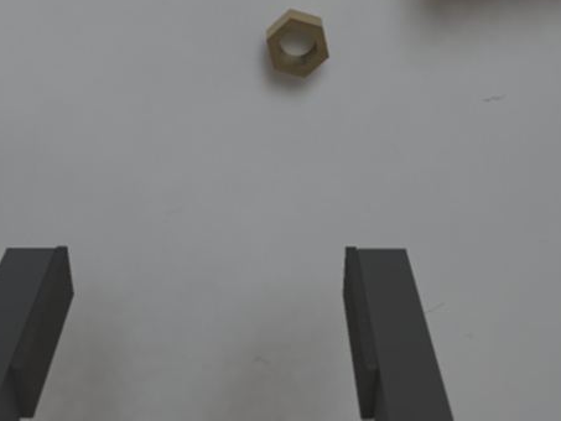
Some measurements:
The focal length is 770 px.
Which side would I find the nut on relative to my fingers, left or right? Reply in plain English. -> Easy: right.
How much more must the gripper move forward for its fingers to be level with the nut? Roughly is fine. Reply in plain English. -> 5 cm forward.
